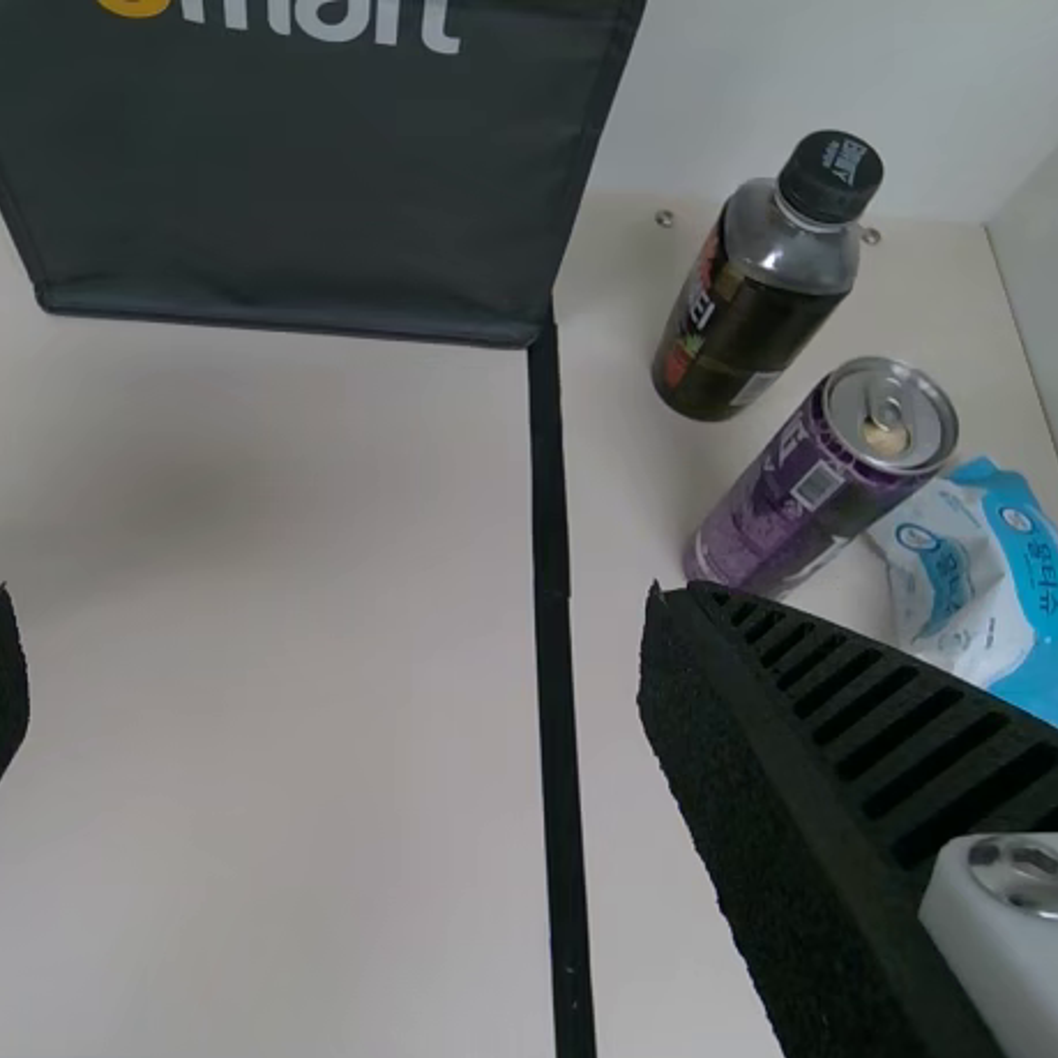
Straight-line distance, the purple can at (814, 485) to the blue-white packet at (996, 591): 5.2 inches.
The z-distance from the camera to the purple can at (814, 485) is 14.5 inches.
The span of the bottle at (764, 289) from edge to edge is 2.8 inches.
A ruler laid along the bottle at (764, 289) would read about 6.4 inches.
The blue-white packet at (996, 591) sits 16.6 inches from the camera.
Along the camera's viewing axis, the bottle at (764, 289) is 16.9 inches out.
